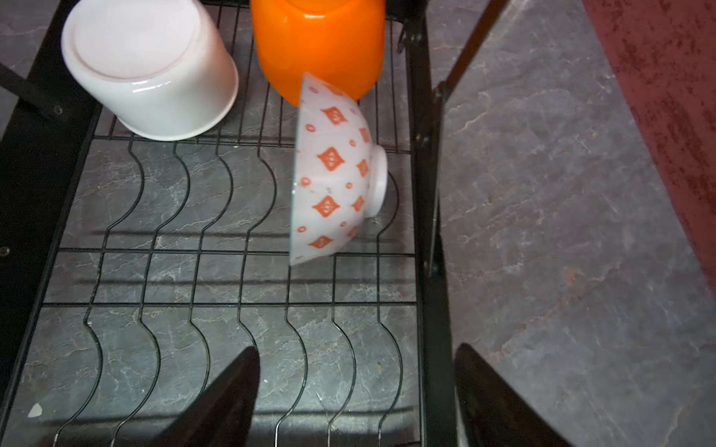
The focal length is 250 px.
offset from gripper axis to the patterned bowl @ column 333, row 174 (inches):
left by 0.3 / up by 1.9
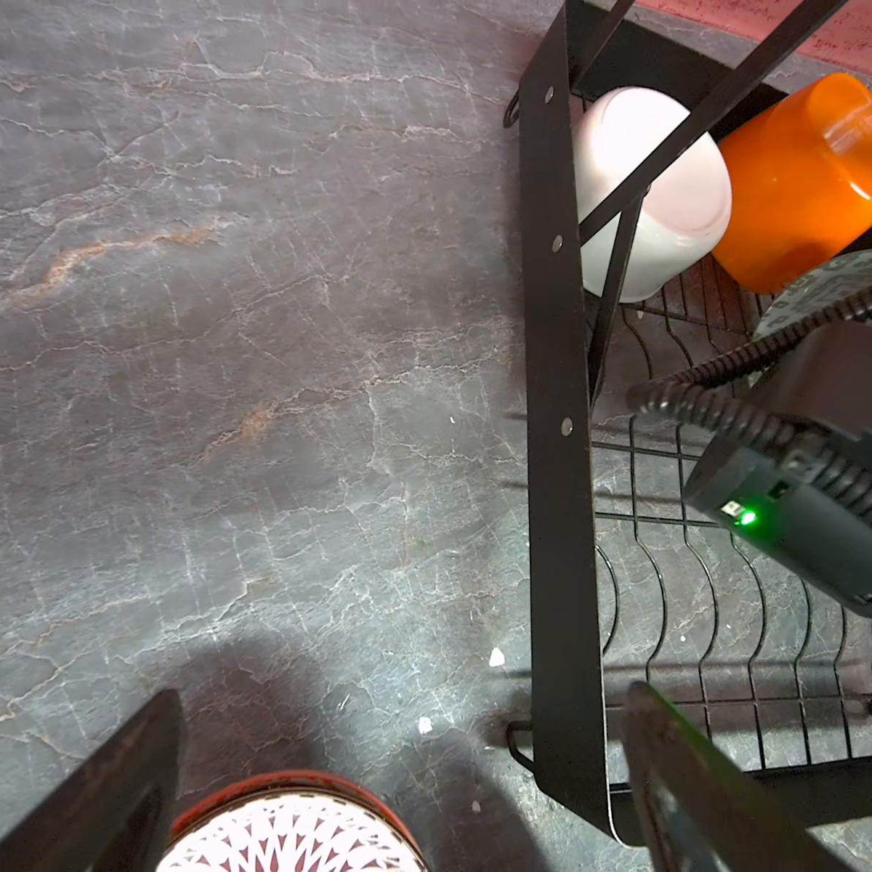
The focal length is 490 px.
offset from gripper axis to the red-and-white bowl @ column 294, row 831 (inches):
left by 1.3 / down by 3.5
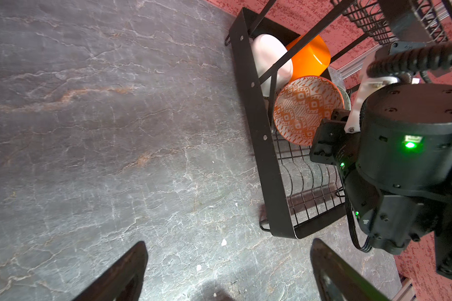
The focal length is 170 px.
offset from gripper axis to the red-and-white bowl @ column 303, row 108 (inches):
right by 6.1 / up by 0.2
